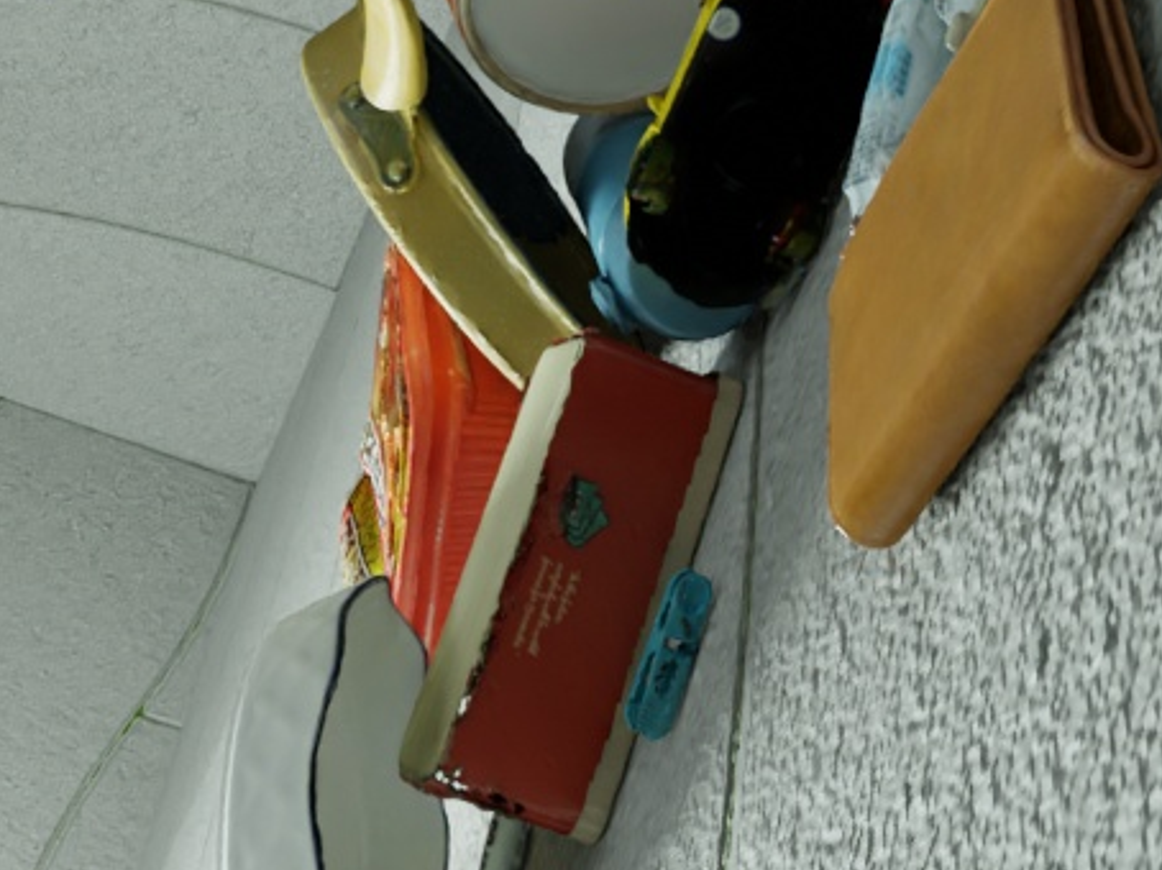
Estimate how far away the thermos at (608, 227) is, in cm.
91.2
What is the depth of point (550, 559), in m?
0.787
